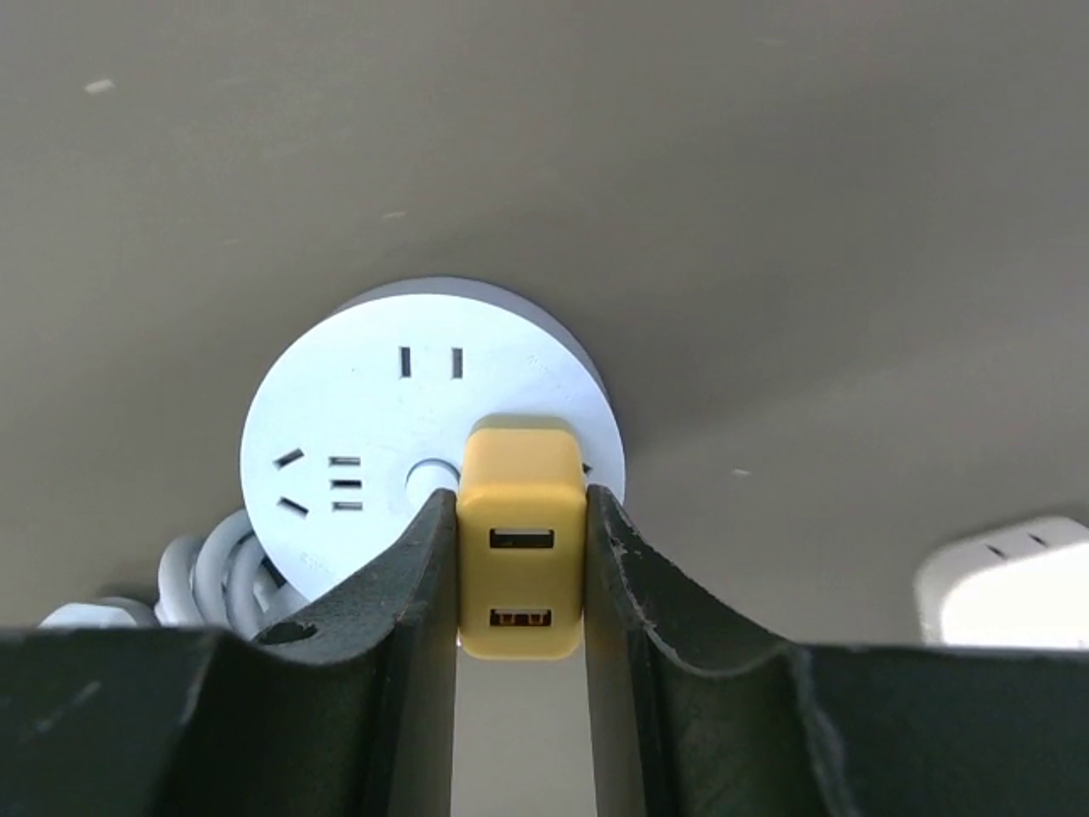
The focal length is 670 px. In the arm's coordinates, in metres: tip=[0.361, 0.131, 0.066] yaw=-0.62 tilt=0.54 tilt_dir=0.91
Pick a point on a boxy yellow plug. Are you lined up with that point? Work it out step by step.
Boxy yellow plug: at (523, 484)
Going straight down, the gripper lands at: (527, 504)
Gap right in the image ~ -0.002 m
Gap up in the image ~ 0.013 m
Image right, in the arm's axes = (cos(yaw), sin(yaw)) = (cos(-0.62), sin(-0.62)) = (0.814, -0.581)
Image up, in the arm's axes = (-sin(yaw), cos(yaw)) = (0.581, 0.814)
Move = gap right * image right + gap up * image up = -0.002 * (0.814, -0.581) + 0.013 * (0.581, 0.814) = (0.006, 0.012) m
Target = tip + move = (0.361, 0.131) + (0.006, 0.012) = (0.367, 0.143) m
Length of the move = sqrt(0.006**2 + 0.012**2) = 0.013 m
Lined up (within 0.02 m)? 0.013 < 0.02, so yes
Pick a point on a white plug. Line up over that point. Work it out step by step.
White plug: at (364, 412)
Going straight down, the gripper lands at: (527, 504)
Gap right in the image ~ -0.040 m
Gap up in the image ~ 0.013 m
Image right, in the arm's axes = (cos(yaw), sin(yaw)) = (cos(-0.62), sin(-0.62)) = (0.814, -0.581)
Image up, in the arm's axes = (-sin(yaw), cos(yaw)) = (0.581, 0.814)
Move = gap right * image right + gap up * image up = -0.040 * (0.814, -0.581) + 0.013 * (0.581, 0.814) = (-0.025, 0.034) m
Target = tip + move = (0.361, 0.131) + (-0.025, 0.034) = (0.336, 0.165) m
Length of the move = sqrt((-0.025)**2 + 0.034**2) = 0.042 m
Lined up before moving (within 0.02 m)? 0.042 >= 0.02, so no
